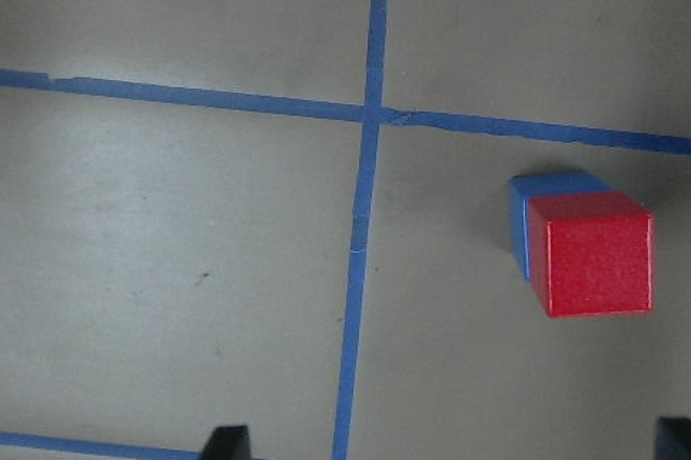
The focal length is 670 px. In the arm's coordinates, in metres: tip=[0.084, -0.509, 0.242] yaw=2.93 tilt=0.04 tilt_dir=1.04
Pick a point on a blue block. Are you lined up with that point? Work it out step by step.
Blue block: pixel (557, 183)
Going straight down, the gripper lands at: (424, 231)
Offset right in the image: about 0.074 m
Offset up in the image: about 0.031 m
Image right, in the arm's axes = (cos(yaw), sin(yaw)) = (cos(2.93), sin(2.93)) = (-0.978, 0.210)
Image up, in the arm's axes = (-sin(yaw), cos(yaw)) = (-0.210, -0.978)
Move = offset right * image right + offset up * image up = 0.074 * (-0.978, 0.210) + 0.031 * (-0.210, -0.978) = (-0.079, -0.015) m
New position = tip + move = (0.084, -0.509) + (-0.079, -0.015) = (0.005, -0.524) m
Distance to move = sqrt((-0.079)^2 + (-0.015)^2) = 0.080 m
Lined up (within 0.02 m)? 0.080 >= 0.02, so no
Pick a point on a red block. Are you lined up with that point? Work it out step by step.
Red block: pixel (591, 239)
Going straight down, the gripper lands at: (424, 231)
Offset right in the image: about 0.074 m
Offset up in the image: about 0.015 m
Image right, in the arm's axes = (cos(yaw), sin(yaw)) = (cos(2.93), sin(2.93)) = (-0.978, 0.210)
Image up, in the arm's axes = (-sin(yaw), cos(yaw)) = (-0.210, -0.978)
Move = offset right * image right + offset up * image up = 0.074 * (-0.978, 0.210) + 0.015 * (-0.210, -0.978) = (-0.076, 0.001) m
New position = tip + move = (0.084, -0.509) + (-0.076, 0.001) = (0.008, -0.508) m
Distance to move = sqrt((-0.076)^2 + 0.001^2) = 0.076 m
Lined up (within 0.02 m)? 0.076 >= 0.02, so no
